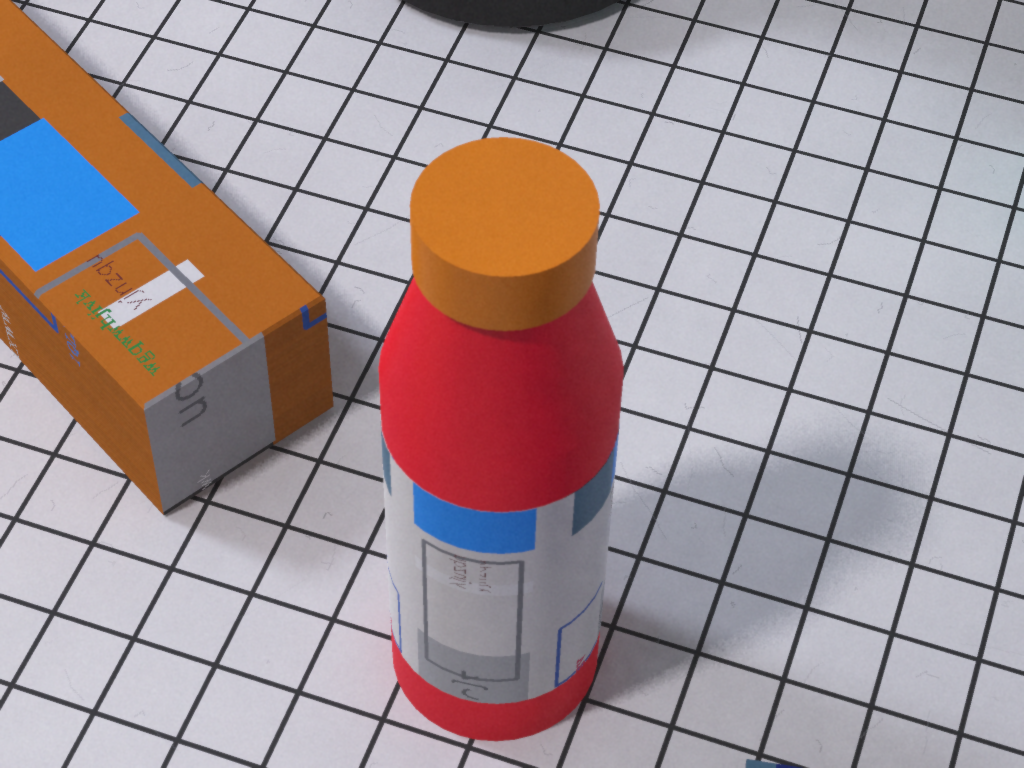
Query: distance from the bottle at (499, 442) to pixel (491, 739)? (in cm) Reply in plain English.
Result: The distance is about 9.7 centimetres.
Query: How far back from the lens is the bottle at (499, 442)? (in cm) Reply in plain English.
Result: 36.0 centimetres from the camera.
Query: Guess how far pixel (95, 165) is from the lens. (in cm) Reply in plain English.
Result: Roughly 47.9 centimetres.
